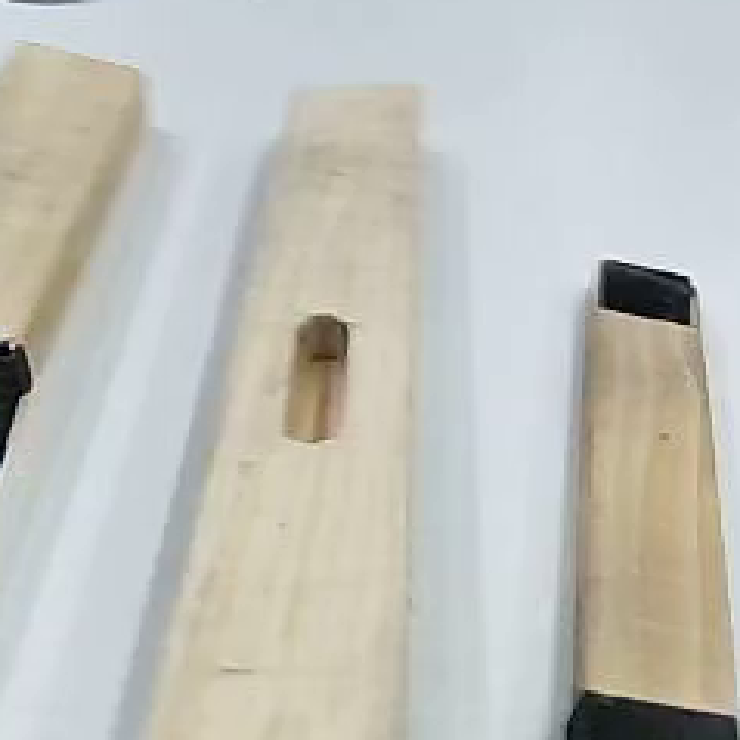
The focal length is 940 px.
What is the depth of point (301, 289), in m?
0.193
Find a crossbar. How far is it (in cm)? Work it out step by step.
Position in the image: (651, 531)
Edge pixels: (577, 586), (726, 586)
Size in pixels = 726 − 577 = 149 px
True size ≈ 2.6 cm
Distance from the camera = focal length × true size / size in pixels = 940 × 2.6 / 149 = 16.4 cm
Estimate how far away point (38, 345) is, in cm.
18.6
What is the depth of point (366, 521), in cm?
15.4
